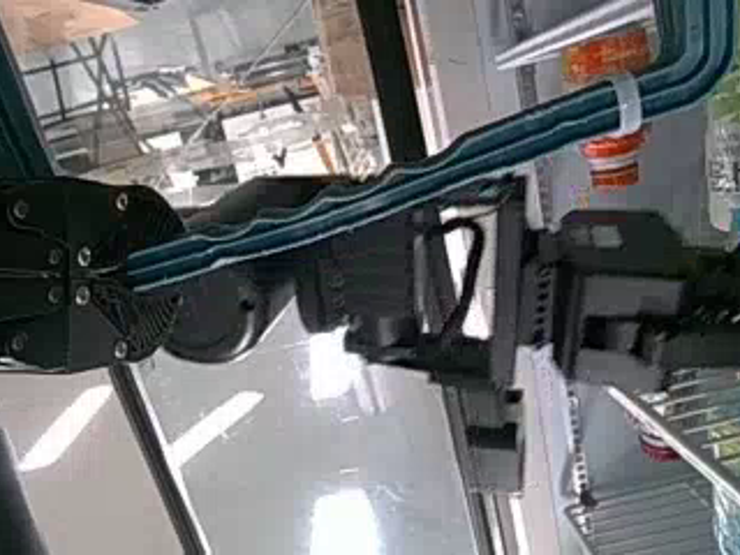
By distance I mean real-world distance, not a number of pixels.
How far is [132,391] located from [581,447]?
627 millimetres

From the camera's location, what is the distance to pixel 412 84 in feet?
1.770

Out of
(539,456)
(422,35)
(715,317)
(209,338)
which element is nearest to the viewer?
(715,317)

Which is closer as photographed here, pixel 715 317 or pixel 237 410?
pixel 715 317

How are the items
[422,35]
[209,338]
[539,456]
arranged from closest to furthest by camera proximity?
[209,338] → [422,35] → [539,456]

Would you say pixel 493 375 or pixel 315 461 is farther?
pixel 315 461

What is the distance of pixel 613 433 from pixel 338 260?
555mm

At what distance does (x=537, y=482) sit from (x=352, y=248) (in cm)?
56.1

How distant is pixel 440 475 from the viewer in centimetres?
74.9

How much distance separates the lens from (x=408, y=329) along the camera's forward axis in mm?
271

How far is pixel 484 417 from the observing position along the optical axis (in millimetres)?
273

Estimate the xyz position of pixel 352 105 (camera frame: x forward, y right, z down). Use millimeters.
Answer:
(600, -22, -207)

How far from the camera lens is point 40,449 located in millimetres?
768

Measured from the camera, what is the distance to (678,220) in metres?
0.589

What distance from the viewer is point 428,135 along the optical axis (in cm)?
56.5

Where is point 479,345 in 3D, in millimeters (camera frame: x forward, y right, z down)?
(270, 58, 36)

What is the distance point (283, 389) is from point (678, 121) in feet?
1.914

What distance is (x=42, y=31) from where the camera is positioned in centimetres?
57.5

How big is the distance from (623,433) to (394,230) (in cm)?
55.9

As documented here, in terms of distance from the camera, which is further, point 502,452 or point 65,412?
point 65,412

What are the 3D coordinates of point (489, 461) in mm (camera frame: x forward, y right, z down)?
(274, 64, 99)

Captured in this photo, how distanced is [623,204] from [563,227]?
393 mm

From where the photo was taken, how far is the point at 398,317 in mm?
265
